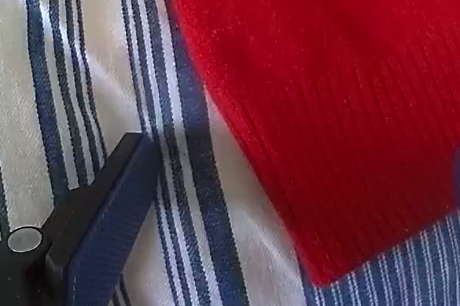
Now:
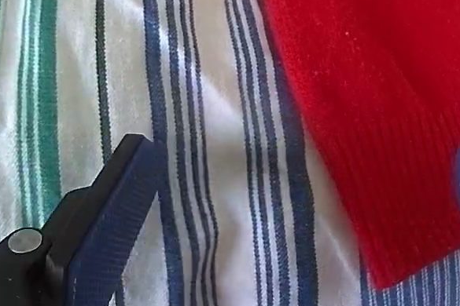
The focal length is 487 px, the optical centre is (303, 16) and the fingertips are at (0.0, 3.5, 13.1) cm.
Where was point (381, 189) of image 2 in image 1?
[308, 163]
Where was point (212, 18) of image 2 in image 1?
out of view
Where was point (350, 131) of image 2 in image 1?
[261, 96]
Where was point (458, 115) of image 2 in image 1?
[407, 65]
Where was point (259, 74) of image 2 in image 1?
[154, 44]
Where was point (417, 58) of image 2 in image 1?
[348, 3]
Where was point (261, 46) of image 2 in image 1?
[157, 10]
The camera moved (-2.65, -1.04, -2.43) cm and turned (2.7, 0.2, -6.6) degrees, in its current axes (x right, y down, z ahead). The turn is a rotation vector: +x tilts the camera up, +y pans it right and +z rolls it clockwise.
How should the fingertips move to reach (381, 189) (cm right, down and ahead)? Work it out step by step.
Same point in image 1: (308, 163)
Lens distortion: large, but it mostly cancels out here
Corrected for the turn = (308, 163) rotated by (-2.7, -0.2, 6.6) degrees = (288, 188)
Shift in x = 288 - 381 = -93 px
Pixels from centre = 288 - 303 = -15 px
Depth = (focal length * move right - pixels from centre * move ahead) / shift = (487 * (-2.65) - (-15) * (-2.43)) / (-93) = (-1290.55 - 36.45) / (-93) = -1327 / (-93) = 14.3 cm
Right of the camera ~ 2.4 cm
Down from the camera ~ 5.4 cm
Offset = (right, down, depth) - fingertips = (2.4, 5.4, 14.3) - (0.0, 3.5, 13.1) = (2.4, 1.9, 1.2) cm
Between the fingers? no
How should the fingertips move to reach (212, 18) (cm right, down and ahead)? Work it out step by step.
Same point in image 1: out of view, so can't triangulate
Estimated depth ~ 14.9 cm
Right of the camera = (x - centre x) * depth / focal length = (212 - 303) * 14.9 / 487 = -2.8 cm
Down from the camera = (y - centre y) * depth / focal length = (18 - 16) * 14.9 / 487 = 0.1 cm
Offset = (right, down, depth) - fingertips = (-2.8, 0.1, 14.9) - (0.0, 3.5, 13.1) = (-2.8, -3.4, 1.8) cm
Between the fingers? no
